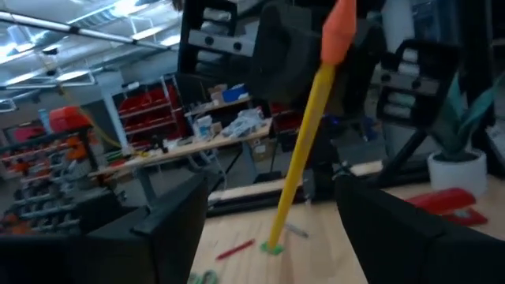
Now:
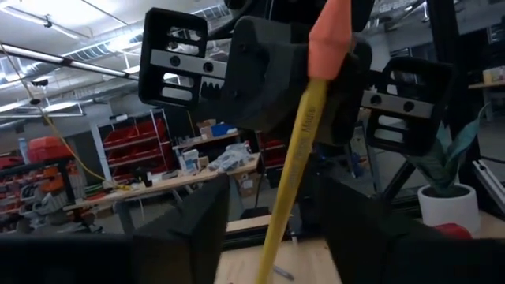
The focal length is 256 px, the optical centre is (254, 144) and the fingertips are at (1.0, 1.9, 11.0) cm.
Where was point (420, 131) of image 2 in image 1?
[426, 106]
